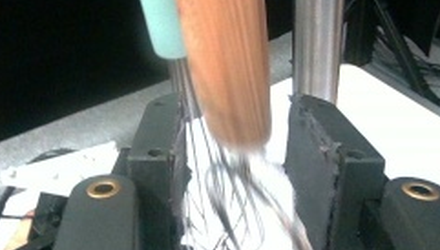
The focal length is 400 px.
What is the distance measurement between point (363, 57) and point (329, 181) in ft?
5.35

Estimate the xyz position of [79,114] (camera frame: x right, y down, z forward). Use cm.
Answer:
(-50.9, -4.0, 141.1)

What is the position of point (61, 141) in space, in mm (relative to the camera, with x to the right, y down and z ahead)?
(-536, 55, 1314)

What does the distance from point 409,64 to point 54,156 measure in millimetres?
1369

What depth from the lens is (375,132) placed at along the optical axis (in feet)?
1.62

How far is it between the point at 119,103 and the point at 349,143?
4.596 feet

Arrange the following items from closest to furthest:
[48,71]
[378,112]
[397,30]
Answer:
[378,112] < [48,71] < [397,30]

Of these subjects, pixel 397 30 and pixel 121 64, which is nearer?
pixel 121 64

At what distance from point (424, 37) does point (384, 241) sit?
5.225 ft

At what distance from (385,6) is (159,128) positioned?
1.52 m

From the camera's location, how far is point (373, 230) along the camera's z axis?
7.3 cm

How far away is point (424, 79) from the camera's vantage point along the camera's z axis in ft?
4.65

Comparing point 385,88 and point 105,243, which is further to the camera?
point 385,88

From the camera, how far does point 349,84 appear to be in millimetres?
569

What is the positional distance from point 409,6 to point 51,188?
58.01 inches

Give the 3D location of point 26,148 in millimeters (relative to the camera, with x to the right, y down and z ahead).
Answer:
(-688, 85, 1377)

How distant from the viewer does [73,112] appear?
1.32m

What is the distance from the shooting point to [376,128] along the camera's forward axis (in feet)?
1.63

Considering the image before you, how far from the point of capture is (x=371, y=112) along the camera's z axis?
0.52 metres

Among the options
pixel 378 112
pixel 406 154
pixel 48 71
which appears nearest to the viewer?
pixel 406 154

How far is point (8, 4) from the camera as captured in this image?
3.306ft

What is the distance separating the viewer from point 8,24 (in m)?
1.04
